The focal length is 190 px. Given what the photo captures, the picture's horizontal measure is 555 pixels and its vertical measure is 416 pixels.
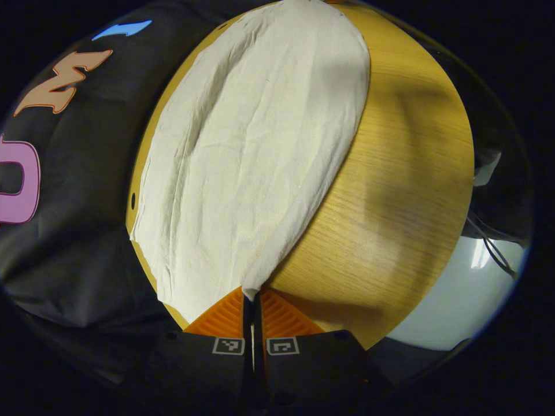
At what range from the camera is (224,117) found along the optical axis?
0.178 m

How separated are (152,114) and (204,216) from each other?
56.6 centimetres

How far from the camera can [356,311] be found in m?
0.094

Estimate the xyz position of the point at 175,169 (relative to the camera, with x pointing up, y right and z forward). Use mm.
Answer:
(62, -139, 223)

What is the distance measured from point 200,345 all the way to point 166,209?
22.8 cm

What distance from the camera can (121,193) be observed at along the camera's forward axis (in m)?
0.484

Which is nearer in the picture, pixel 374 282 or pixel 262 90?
pixel 374 282

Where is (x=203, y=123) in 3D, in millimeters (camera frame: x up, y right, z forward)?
(125, -92, 200)

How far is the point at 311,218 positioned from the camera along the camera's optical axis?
11.7cm

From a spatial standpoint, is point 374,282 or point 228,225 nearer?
point 374,282

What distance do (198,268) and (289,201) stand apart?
0.457 ft

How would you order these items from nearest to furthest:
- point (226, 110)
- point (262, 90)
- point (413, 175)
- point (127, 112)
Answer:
point (413, 175), point (262, 90), point (226, 110), point (127, 112)

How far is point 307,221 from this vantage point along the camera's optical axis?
0.381 feet

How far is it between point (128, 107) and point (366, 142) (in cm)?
69.1

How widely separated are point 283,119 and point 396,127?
8.4 cm

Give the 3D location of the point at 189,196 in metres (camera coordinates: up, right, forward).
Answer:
(0.016, -0.106, 0.204)

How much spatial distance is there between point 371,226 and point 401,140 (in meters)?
0.060

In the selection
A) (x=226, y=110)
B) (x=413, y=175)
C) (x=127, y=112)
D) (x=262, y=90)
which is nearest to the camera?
(x=413, y=175)

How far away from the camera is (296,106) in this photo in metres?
0.123

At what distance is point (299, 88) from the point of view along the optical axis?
12.0 centimetres

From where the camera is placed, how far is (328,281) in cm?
10.9

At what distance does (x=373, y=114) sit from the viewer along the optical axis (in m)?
0.092

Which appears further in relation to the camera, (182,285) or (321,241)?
(182,285)
